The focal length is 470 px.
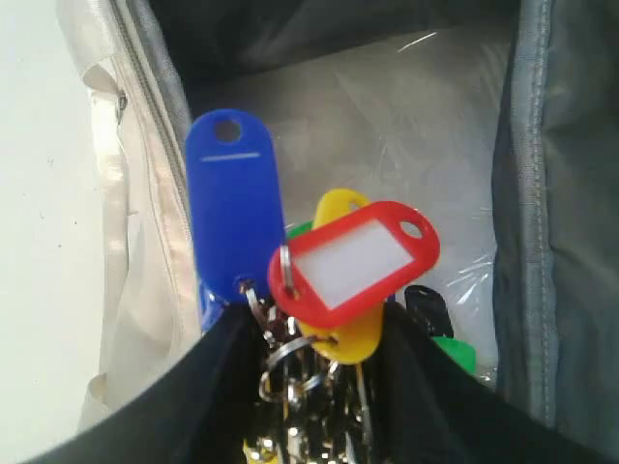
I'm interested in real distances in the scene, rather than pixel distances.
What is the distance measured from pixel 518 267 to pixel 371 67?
14.9 cm

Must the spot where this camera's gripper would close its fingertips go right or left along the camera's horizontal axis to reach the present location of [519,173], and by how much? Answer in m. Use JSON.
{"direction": "right", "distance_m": 0.082}

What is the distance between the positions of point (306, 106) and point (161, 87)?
0.126 metres

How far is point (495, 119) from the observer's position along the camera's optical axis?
26.0 centimetres

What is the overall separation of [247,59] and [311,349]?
211mm

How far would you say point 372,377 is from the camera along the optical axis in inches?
4.25

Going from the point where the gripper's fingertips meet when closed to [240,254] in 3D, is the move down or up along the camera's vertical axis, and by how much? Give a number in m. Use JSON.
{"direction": "up", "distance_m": 0.022}

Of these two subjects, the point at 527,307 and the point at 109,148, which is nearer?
the point at 527,307

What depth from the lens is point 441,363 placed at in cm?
8.6

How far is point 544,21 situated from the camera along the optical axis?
0.177 m

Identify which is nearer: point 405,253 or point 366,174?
point 405,253

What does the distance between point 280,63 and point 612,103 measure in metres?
0.178

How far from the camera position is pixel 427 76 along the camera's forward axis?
0.903ft

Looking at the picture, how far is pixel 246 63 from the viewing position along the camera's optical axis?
0.278 meters

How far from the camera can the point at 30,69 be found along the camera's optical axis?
449mm

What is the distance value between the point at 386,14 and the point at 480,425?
23.0 centimetres

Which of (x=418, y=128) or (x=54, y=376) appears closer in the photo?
(x=418, y=128)

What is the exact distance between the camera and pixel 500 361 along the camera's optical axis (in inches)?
8.32

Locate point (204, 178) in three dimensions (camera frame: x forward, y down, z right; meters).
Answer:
(0.108, -0.007, -0.024)

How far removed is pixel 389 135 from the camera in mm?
282

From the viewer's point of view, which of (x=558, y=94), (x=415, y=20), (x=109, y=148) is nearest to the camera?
(x=558, y=94)

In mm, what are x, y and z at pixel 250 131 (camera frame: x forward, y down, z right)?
(111, -18, -13)

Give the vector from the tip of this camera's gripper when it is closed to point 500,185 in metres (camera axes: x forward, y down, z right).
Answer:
(0.083, -0.043, 0.080)

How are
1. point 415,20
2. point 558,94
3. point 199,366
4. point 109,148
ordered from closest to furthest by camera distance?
point 199,366
point 558,94
point 415,20
point 109,148

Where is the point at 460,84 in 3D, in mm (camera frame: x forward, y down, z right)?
(268, -70, 85)

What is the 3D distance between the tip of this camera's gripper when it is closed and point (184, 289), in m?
0.113

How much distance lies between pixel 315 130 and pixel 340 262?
0.681ft
